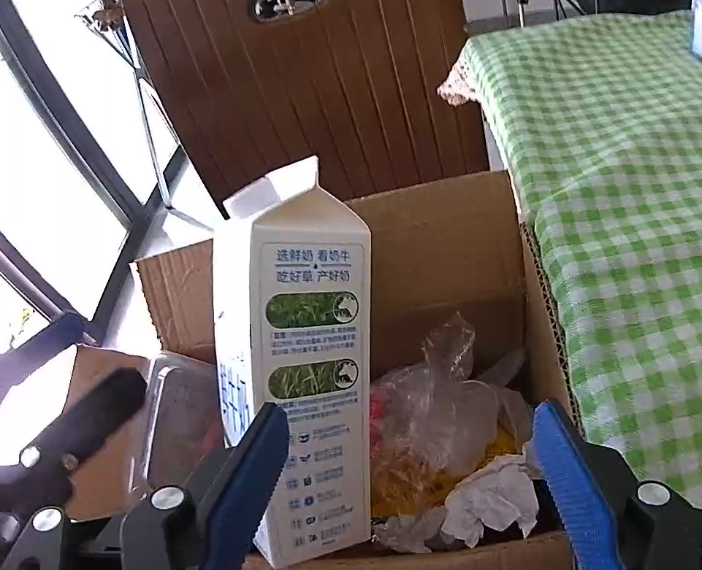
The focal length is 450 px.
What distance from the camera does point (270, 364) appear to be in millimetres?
222

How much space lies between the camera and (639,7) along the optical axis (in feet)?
3.27

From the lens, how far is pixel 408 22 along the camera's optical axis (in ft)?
1.43

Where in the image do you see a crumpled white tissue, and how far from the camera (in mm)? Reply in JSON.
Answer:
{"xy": [489, 501], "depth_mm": 252}

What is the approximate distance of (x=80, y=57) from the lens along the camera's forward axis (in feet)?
4.87

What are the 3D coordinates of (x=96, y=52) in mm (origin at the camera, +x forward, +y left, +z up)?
(1570, 1167, 1013)

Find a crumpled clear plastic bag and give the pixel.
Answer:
(437, 413)

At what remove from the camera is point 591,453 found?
8.0cm

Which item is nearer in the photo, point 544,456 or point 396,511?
point 544,456

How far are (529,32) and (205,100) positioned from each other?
1.242 ft

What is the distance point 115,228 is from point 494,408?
1824 mm

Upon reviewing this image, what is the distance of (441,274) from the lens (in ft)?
0.94

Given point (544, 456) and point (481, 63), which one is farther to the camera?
point (481, 63)

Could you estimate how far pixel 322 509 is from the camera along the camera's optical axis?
0.24 meters

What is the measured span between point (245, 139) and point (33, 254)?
1.25m

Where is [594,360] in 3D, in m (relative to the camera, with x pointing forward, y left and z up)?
(0.153, -0.092, -0.029)

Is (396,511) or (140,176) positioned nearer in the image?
(396,511)

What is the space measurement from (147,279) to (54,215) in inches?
57.47

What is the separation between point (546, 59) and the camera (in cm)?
29.5
